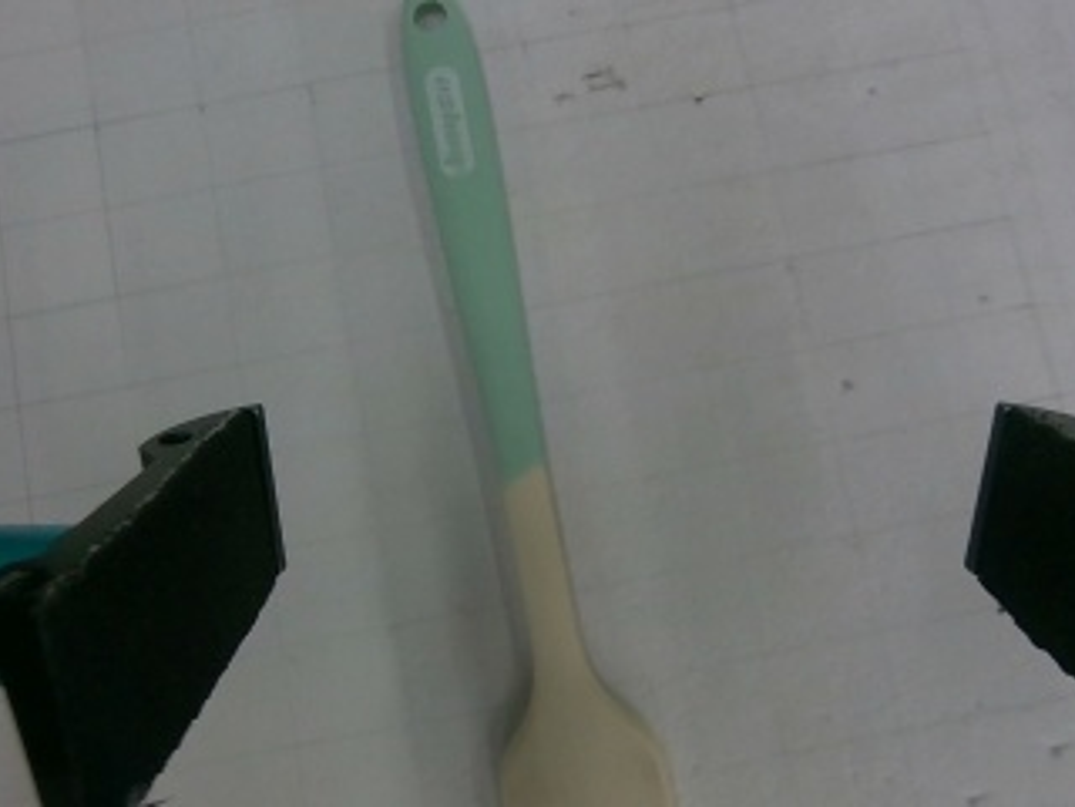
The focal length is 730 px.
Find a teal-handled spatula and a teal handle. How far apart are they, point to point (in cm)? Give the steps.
Teal-handled spatula: pixel (586, 761), depth ≈ 14.4 cm
Teal handle: pixel (448, 92), depth ≈ 15.9 cm
Difference across the image ≈ 14.2 cm
Depth difference = 15.9 − 14.4 = 1.5 cm
Distance = √(difference across the image² + depth difference²) = √(14.2² + 1.5²) = 14.3 cm
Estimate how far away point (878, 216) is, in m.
0.16
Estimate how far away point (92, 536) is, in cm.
6.4
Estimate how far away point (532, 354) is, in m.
0.15
